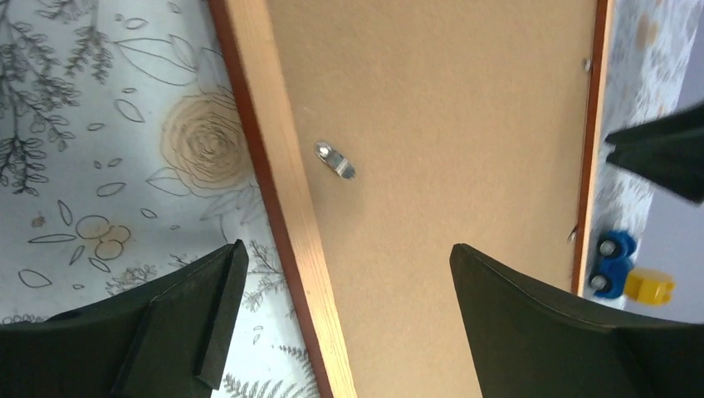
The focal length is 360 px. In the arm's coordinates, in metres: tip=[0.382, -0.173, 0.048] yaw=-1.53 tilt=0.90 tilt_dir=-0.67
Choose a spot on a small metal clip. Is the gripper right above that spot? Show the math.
Small metal clip: at (330, 157)
Spot straight below the gripper: (321, 235)
Error right in the image ≈ 0.009 m
Error up in the image ≈ 0.036 m
Image right, in the arm's axes = (cos(yaw), sin(yaw)) = (cos(-1.53), sin(-1.53)) = (0.041, -0.999)
Image up, in the arm's axes = (-sin(yaw), cos(yaw)) = (0.999, 0.041)
Move = error right × image right + error up × image up = 0.009 × (0.041, -0.999) + 0.036 × (0.999, 0.041) = (0.036, -0.008) m
Goal = tip + move = (0.382, -0.173) + (0.036, -0.008) = (0.418, -0.181) m
Distance to move = √(0.036² + (-0.008)²) = 0.037 m
Lined up (within 0.02 m)? 0.037 ≥ 0.02, so no
